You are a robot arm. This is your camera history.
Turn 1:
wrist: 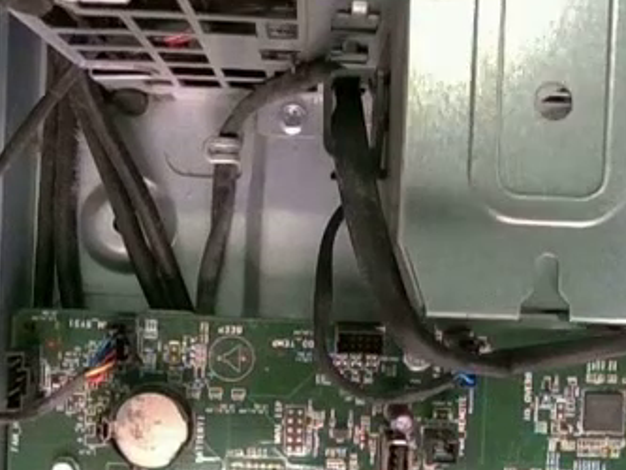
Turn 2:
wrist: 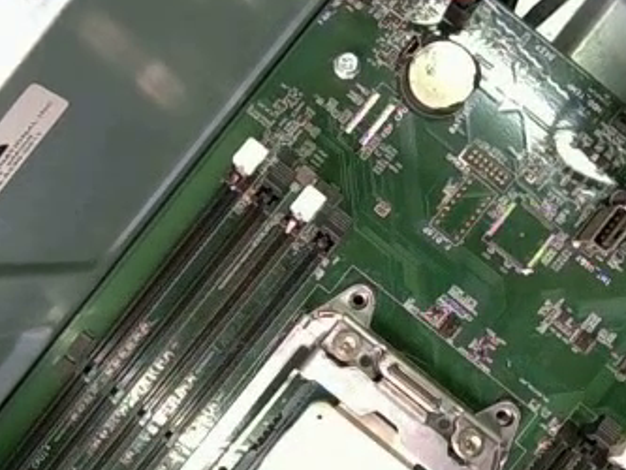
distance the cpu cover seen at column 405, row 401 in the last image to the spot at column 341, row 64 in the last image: 10.0 cm
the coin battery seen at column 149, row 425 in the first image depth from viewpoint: 19.4 cm
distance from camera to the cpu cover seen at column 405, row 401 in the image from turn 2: 21.4 cm
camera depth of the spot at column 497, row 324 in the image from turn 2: 22.2 cm
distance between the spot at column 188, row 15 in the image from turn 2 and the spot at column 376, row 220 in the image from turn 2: 9.8 cm
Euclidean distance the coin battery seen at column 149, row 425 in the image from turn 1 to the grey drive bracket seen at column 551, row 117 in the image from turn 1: 13.0 cm
